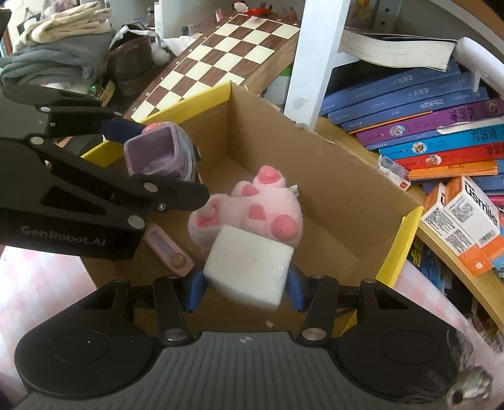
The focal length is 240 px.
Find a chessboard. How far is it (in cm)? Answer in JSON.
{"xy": [227, 53], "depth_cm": 27.4}
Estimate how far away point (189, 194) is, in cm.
13.0
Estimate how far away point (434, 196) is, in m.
0.231
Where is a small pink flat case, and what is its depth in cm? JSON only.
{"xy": [168, 249], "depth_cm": 22.7}
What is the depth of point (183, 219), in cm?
26.5
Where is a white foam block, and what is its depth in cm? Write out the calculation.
Pixel: (249, 265)
Edge pixels: (208, 255), (285, 281)
Apparent span = sqrt((285 - 208)^2 + (281 - 255)^2) = 81 px
Actual span: about 4.5 cm
Distance from the camera = focal length * actual span / apparent span = 240 * 4.5 / 81 = 13.3 cm
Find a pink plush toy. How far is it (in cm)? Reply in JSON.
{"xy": [252, 207], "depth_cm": 20.0}
